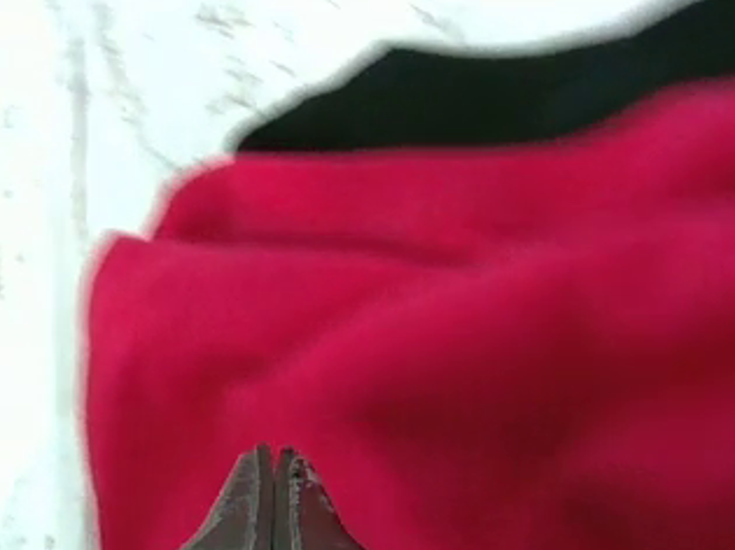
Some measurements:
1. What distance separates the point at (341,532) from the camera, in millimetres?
107 millimetres.
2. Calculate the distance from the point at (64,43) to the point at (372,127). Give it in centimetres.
17.9 centimetres.
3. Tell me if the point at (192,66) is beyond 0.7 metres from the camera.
Nope.
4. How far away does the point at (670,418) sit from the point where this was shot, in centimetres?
13.1 centimetres.
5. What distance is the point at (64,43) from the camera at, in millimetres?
358 millimetres.
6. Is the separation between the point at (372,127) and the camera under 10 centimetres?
Nope.
